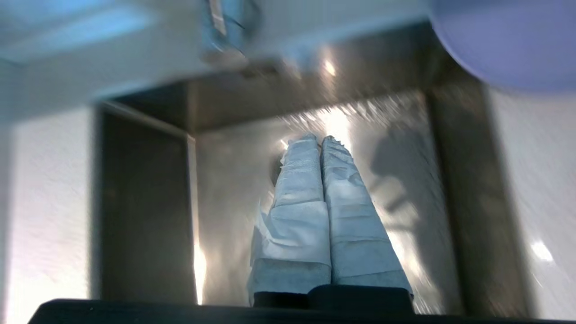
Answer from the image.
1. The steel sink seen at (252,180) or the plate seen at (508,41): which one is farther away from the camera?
The steel sink
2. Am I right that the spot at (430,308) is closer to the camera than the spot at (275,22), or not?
No
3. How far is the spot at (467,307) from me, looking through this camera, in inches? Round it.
17 in
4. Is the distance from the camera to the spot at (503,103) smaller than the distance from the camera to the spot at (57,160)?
Yes
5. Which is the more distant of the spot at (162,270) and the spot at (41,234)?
The spot at (162,270)
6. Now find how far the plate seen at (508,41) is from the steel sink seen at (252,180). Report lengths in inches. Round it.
17 in
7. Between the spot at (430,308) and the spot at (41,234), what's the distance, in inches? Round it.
24 in
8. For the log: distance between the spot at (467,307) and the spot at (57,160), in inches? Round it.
26 in
